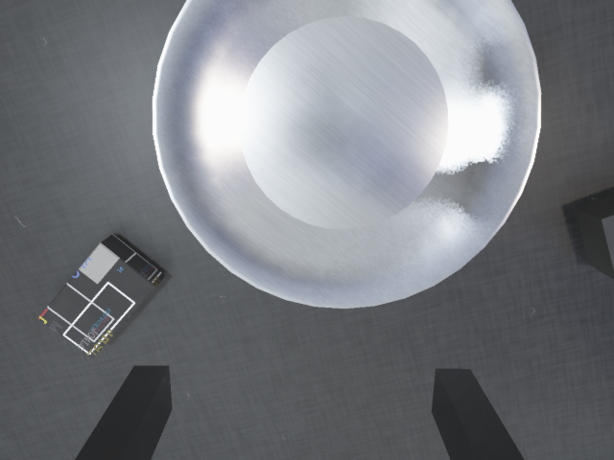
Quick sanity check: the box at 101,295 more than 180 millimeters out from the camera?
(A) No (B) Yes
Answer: B
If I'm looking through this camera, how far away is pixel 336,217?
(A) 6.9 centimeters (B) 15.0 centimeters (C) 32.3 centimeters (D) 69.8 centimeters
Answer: C
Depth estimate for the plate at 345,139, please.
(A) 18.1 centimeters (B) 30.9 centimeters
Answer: B
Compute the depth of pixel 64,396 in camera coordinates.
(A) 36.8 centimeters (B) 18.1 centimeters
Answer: A
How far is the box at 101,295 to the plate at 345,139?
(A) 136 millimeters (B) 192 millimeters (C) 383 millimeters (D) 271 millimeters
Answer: B
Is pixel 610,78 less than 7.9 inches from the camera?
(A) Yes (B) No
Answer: B
